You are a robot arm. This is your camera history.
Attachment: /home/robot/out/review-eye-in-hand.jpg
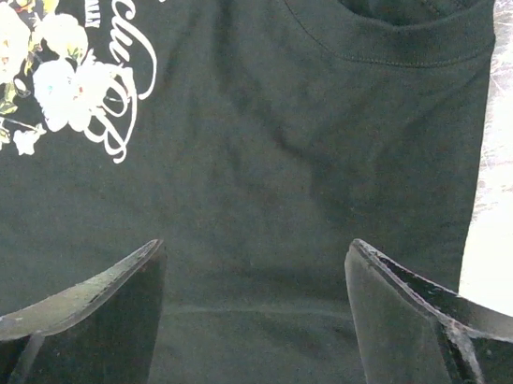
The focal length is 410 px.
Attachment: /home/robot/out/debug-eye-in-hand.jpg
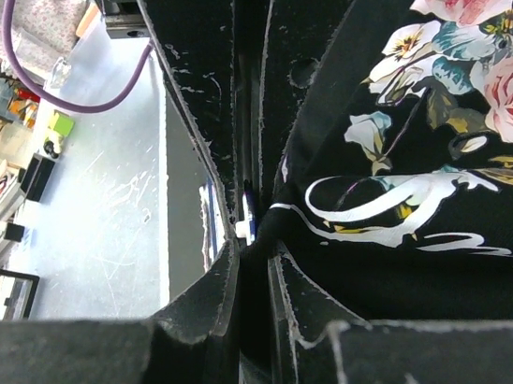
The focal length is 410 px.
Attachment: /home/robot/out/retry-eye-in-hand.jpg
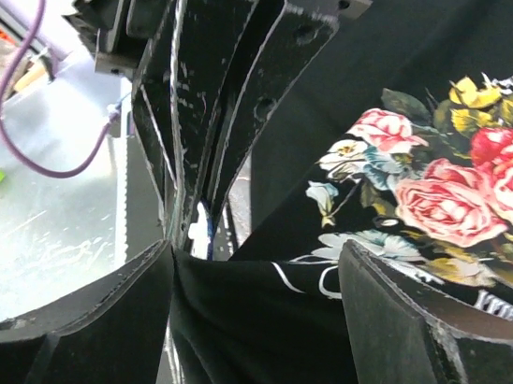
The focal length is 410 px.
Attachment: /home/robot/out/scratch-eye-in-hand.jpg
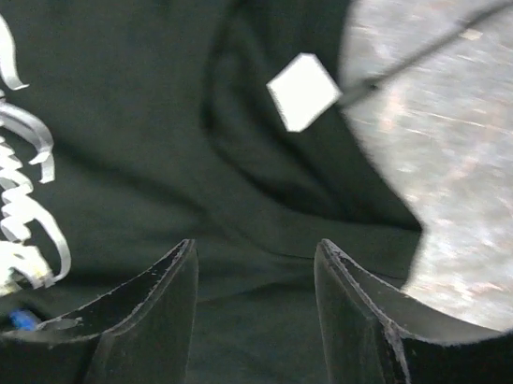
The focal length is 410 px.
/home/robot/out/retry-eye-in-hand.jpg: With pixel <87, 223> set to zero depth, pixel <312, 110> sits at -7.8 cm.
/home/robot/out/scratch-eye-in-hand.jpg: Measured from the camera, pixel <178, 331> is 10.9 cm away.
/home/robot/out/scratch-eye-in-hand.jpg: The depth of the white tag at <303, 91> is 21.2 cm.
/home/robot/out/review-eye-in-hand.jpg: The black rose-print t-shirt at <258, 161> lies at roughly 24.7 cm from the camera.
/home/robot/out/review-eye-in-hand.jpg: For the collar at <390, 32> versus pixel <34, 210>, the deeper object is pixel <34, 210>.
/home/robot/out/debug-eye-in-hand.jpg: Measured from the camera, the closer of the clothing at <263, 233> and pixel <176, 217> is the clothing at <263, 233>.
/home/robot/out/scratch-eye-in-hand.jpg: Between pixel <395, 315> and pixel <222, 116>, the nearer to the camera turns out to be pixel <395, 315>.
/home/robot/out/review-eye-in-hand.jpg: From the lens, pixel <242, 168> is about 25.0 cm away.
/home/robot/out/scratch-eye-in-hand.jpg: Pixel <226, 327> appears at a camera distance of 22.9 cm.
